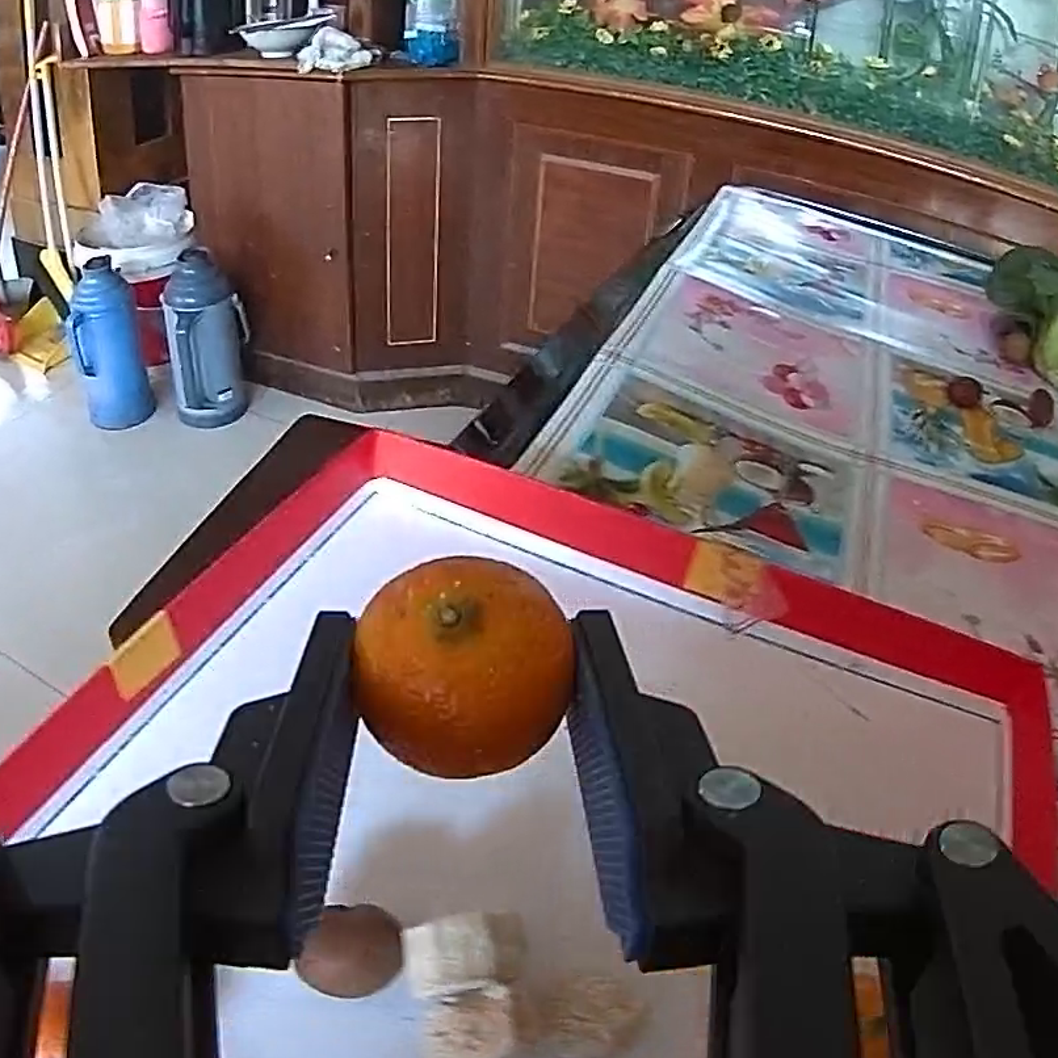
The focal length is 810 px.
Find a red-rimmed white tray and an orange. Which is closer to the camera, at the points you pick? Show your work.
Red-rimmed white tray: pixel (893, 719), depth ≈ 22.7 cm
Orange: pixel (462, 660), depth ≈ 10.2 cm
Depths: 10.2 < 22.7
Closer: orange
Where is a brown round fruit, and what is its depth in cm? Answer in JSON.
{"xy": [352, 945], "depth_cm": 14.7}
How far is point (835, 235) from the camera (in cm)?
63.0
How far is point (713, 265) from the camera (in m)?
0.54
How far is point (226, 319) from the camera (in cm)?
158.5
